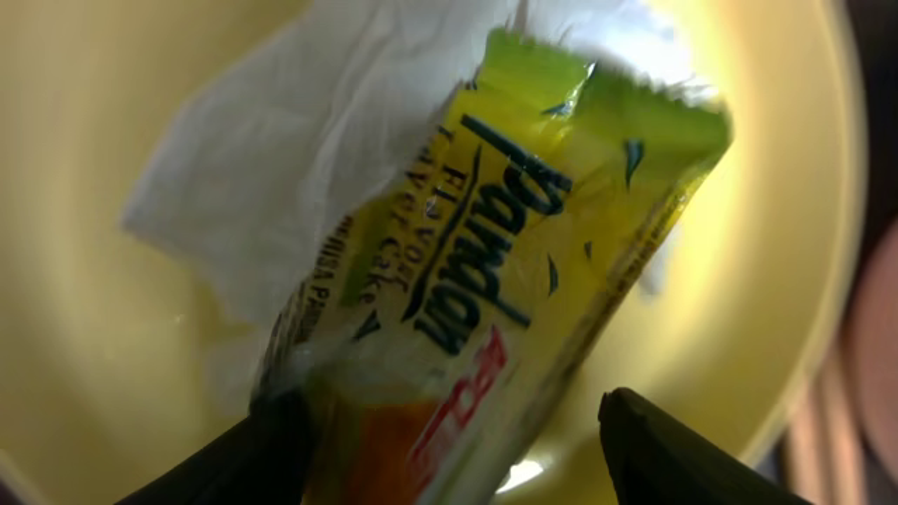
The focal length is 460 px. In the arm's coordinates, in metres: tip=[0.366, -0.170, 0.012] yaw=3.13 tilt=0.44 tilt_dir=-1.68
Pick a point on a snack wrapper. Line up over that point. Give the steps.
Snack wrapper: at (446, 313)
Where the gripper would land: (448, 414)
Gap right in the image ≈ -0.001 m
Gap up in the image ≈ 0.024 m
Image right, in the arm's axes = (cos(yaw), sin(yaw)) = (cos(3.13), sin(3.13)) = (-1.000, 0.012)
Image up, in the arm's axes = (-sin(yaw), cos(yaw)) = (-0.012, -1.000)
Move = gap right * image right + gap up * image up = -0.001 * (-1.000, 0.012) + 0.024 * (-0.012, -1.000) = (0.001, -0.024) m
Goal = tip + move = (0.366, -0.170) + (0.001, -0.024) = (0.367, -0.194) m
Length of the move = sqrt(0.001^2 + (-0.024)^2) = 0.024 m
Lined up already (within 0.02 m)? 0.024 >= 0.02, so no
